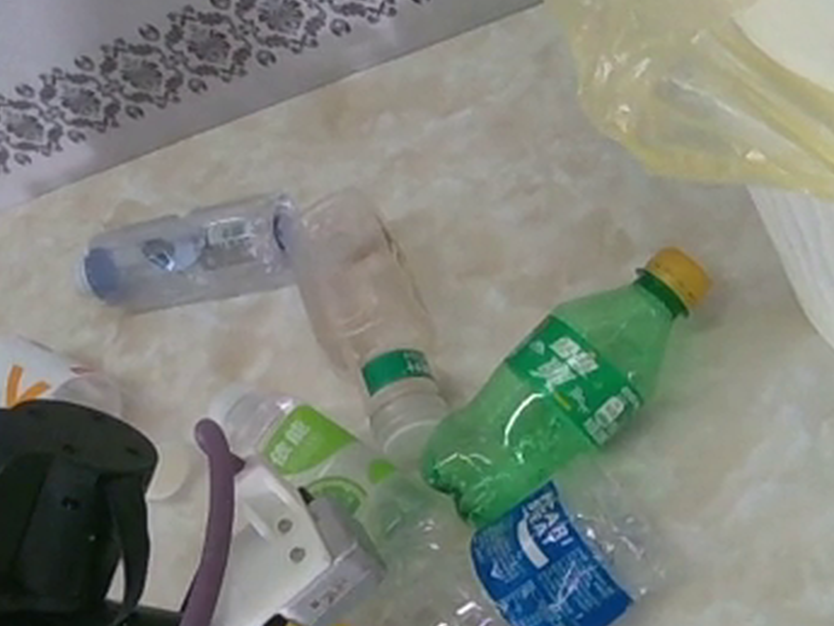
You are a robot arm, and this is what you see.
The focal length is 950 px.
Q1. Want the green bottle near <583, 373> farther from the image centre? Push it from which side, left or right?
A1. left

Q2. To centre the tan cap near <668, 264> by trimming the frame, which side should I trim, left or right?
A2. left

